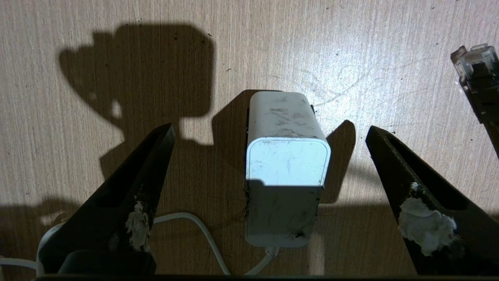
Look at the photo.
The distance between the lens and the small white cube-shaped adapter located at (288, 150) is 82 millimetres.
In real life, the small white cube-shaped adapter located at (288, 150) is about 64 millimetres long.
The real-world width of the small white cube-shaped adapter located at (288, 150) is close to 27 millimetres.
